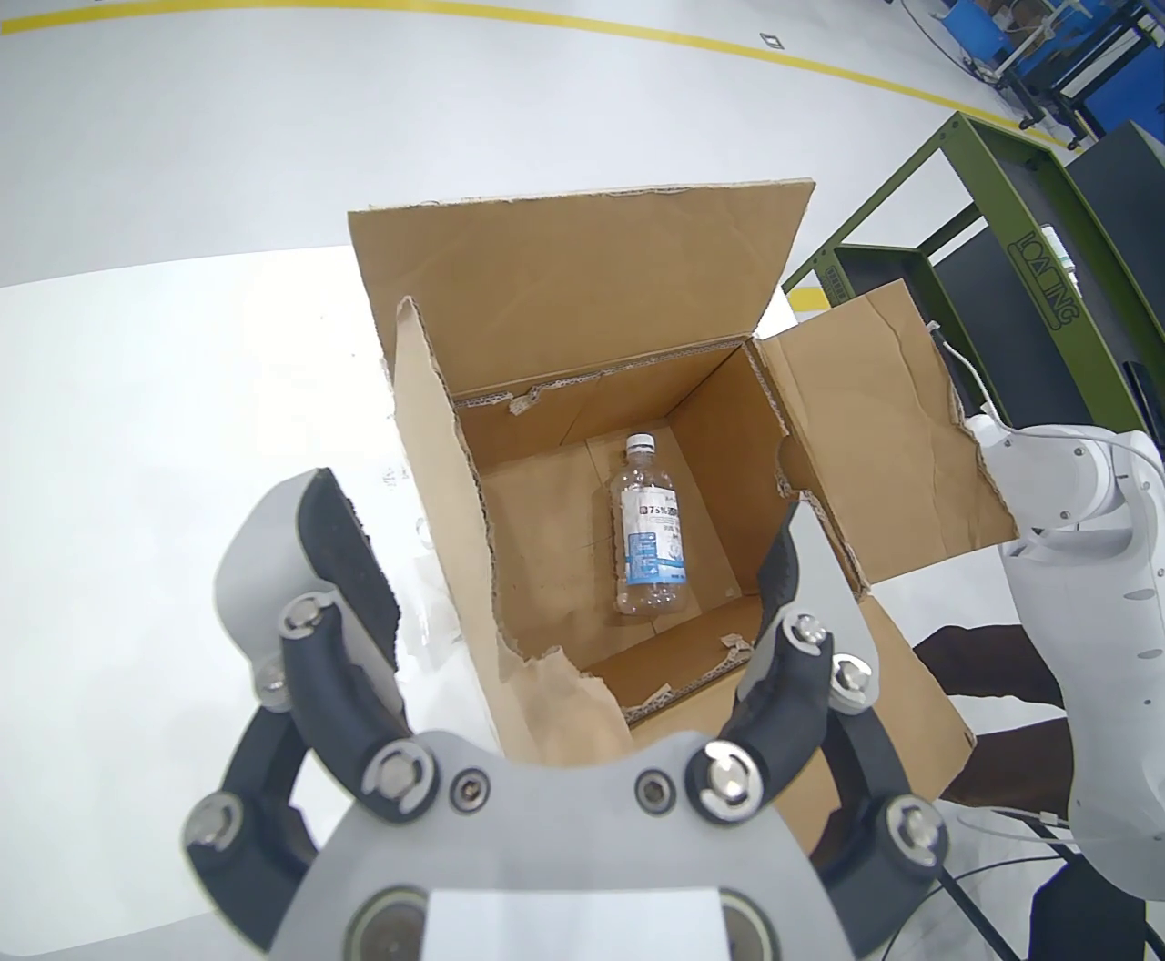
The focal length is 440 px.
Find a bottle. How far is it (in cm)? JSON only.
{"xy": [649, 549], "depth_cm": 39.6}
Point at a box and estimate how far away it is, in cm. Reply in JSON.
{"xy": [548, 328], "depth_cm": 28.3}
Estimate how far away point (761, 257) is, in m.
0.32
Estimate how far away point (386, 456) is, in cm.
43.1
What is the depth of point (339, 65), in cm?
130.0
